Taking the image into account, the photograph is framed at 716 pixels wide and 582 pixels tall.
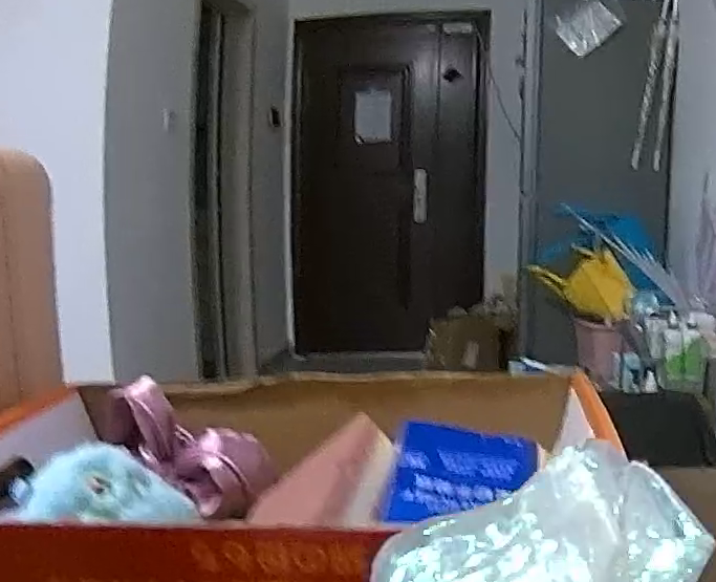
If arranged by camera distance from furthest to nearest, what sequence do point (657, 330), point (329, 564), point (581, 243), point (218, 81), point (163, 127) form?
point (218, 81) > point (163, 127) > point (581, 243) > point (657, 330) > point (329, 564)

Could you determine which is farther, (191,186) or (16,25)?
(191,186)

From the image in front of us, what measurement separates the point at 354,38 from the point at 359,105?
43.4cm

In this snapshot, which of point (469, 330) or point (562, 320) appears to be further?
point (469, 330)

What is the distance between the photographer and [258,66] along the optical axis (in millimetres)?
4222

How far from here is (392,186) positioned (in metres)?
4.742

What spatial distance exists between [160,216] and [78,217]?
0.529 meters

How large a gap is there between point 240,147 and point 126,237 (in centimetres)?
129.1

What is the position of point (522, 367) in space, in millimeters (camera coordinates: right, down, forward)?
(609, 282, 2848)

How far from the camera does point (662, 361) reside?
1.755 metres

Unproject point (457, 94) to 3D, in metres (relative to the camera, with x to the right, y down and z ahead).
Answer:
(0.543, -1.200, 4.626)

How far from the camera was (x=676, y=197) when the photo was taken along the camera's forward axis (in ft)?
8.679

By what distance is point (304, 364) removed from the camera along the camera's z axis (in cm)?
462.2

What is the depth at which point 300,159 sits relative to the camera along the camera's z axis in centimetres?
481.9

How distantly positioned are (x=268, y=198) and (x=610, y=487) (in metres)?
4.401

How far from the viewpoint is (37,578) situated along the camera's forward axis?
0.851ft

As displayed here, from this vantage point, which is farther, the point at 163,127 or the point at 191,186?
the point at 191,186

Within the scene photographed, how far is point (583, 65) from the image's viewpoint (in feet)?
9.178

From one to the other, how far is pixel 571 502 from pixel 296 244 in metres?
4.781

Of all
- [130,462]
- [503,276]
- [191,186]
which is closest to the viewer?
[130,462]

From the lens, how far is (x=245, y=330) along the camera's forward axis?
3991 mm

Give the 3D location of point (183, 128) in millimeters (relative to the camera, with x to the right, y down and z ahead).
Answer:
(-792, -750, 3409)

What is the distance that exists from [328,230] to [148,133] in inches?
76.08
